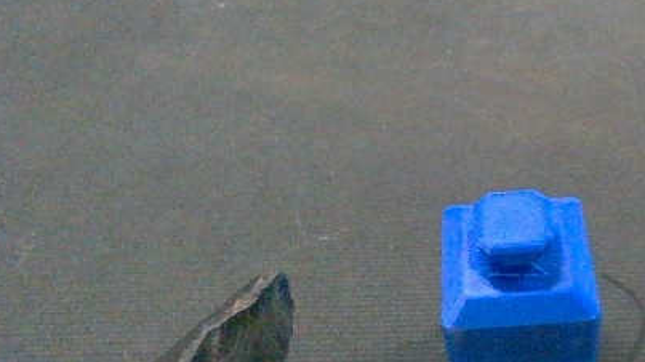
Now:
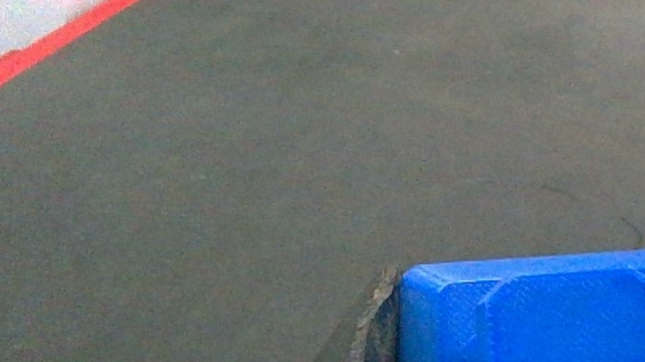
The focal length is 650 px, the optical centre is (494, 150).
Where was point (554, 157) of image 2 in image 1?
[474, 162]
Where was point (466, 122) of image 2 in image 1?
[326, 115]
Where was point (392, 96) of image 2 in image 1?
[208, 85]
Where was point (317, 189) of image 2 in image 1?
[47, 302]
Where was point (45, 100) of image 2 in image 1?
out of view
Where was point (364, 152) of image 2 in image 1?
[144, 205]
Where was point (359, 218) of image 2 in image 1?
[114, 360]
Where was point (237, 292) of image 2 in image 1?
out of view
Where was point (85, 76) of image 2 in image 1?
out of view
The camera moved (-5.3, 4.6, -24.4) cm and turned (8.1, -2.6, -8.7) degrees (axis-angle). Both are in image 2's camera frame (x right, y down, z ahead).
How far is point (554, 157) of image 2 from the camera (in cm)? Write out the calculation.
In image 1: (474, 162)
Lens distortion: small
Without the rotation = (474, 162) rotated by (-8.1, 2.6, 8.7) degrees = (495, 253)
Shift in y = 253 − 157 = 96 px
Pixels from centre = 253 − 150 = 103 px
Depth = (focal length × move down − pixels from centre × move ahead) ÷ shift = (650 × 4.6 − 103 × (-24.4)) ÷ 96 = (2990 − (-2513.2)) ÷ 96 = 5503.2 ÷ 96 = 57.3 cm
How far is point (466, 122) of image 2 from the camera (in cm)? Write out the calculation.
In image 1: (326, 115)
Lens distortion: small
Without the rotation = (326, 115) rotated by (-8.1, 2.6, 8.7) degrees = (357, 184)
Shift in x = 357 − 466 = -109 px
Pixels from centre = 357 − 494 = -137 px
Depth = (focal length × move right − pixels from centre × move ahead) ÷ shift = (650 × (-5.3) − (-137) × (-24.4)) ÷ (-109) = (-3445 − 3342.8) ÷ (-109) = -6787.8 ÷ (-109) = 62.3 cm
